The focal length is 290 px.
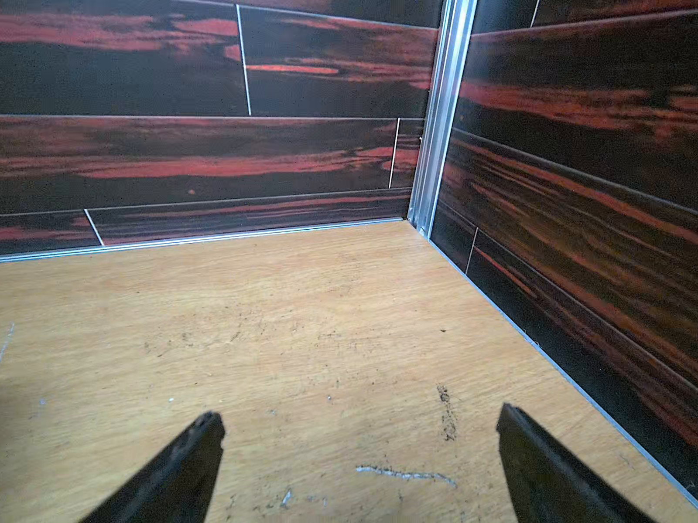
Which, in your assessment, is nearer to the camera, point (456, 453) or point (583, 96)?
point (456, 453)

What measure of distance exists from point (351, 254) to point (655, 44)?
0.34 m

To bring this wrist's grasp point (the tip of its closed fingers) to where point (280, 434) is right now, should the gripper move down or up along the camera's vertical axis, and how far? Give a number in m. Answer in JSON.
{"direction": "down", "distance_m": 0.065}

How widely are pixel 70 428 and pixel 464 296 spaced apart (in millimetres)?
375

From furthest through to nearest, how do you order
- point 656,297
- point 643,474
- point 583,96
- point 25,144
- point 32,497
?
point 25,144, point 583,96, point 656,297, point 643,474, point 32,497

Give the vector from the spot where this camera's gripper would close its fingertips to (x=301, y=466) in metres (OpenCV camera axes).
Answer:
(-0.033, 0.076, 0.098)

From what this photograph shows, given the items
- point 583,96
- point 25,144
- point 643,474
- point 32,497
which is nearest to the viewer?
point 32,497

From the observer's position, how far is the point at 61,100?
1.123 feet

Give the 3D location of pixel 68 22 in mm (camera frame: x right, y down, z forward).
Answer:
(-299, -238, 313)

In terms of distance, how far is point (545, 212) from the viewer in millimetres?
335

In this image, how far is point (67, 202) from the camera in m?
0.39

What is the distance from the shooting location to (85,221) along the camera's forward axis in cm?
40.8

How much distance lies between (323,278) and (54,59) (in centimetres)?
37.6

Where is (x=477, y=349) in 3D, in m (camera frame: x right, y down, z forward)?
(0.125, 0.080, 0.286)

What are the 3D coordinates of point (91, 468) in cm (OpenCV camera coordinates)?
(-16.4, 12.3, 18.8)

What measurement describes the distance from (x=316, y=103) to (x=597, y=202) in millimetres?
359

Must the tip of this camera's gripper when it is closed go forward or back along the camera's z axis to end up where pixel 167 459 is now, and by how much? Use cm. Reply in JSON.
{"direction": "back", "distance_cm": 1.8}

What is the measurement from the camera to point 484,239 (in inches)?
16.87

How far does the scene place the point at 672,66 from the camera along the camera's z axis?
22.2 cm

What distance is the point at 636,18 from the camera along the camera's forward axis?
24.0 cm

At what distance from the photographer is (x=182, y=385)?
238 millimetres

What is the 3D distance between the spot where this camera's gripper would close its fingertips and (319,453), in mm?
130

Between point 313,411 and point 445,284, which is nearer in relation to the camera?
point 313,411

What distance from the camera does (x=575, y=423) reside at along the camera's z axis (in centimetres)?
22.8

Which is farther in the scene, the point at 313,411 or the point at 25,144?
the point at 25,144

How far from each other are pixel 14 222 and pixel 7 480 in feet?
1.15

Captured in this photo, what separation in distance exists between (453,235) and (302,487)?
0.40 metres
